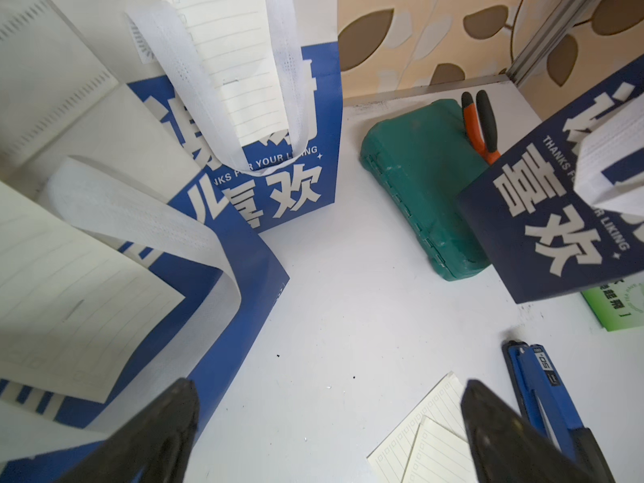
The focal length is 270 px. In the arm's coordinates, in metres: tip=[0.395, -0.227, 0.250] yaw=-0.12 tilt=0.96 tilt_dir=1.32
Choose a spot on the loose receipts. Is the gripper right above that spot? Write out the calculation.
Loose receipts: at (425, 435)
Spot straight below the gripper: (290, 390)
Offset right in the picture ≈ 0.153 m
Offset up in the picture ≈ -0.042 m
Picture right, in the arm's axes = (cos(yaw), sin(yaw)) = (cos(-0.12), sin(-0.12)) = (0.993, -0.120)
Picture up, in the arm's axes = (-sin(yaw), cos(yaw)) = (0.120, 0.993)
Move = offset right · picture right + offset up · picture up = 0.153 · (0.993, -0.120) + (-0.042) · (0.120, 0.993) = (0.147, -0.060) m
Goal = tip + move = (0.395, -0.227) + (0.147, -0.060) = (0.542, -0.287) m
Distance to move = √(0.147² + (-0.060)²) = 0.159 m
Lined up (within 0.02 m)? 0.159 ≥ 0.02, so no
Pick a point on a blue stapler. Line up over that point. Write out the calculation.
Blue stapler: at (538, 389)
Spot straight below the gripper: (290, 390)
Offset right in the picture ≈ 0.286 m
Offset up in the picture ≈ 0.001 m
Picture right, in the arm's axes = (cos(yaw), sin(yaw)) = (cos(-0.12), sin(-0.12)) = (0.993, -0.120)
Picture up, in the arm's axes = (-sin(yaw), cos(yaw)) = (0.120, 0.993)
Move = offset right · picture right + offset up · picture up = 0.286 · (0.993, -0.120) + 0.001 · (0.120, 0.993) = (0.284, -0.033) m
Goal = tip + move = (0.395, -0.227) + (0.284, -0.033) = (0.679, -0.260) m
Distance to move = √(0.284² + (-0.033)²) = 0.286 m
Lined up before moving (within 0.02 m)? 0.286 ≥ 0.02, so no
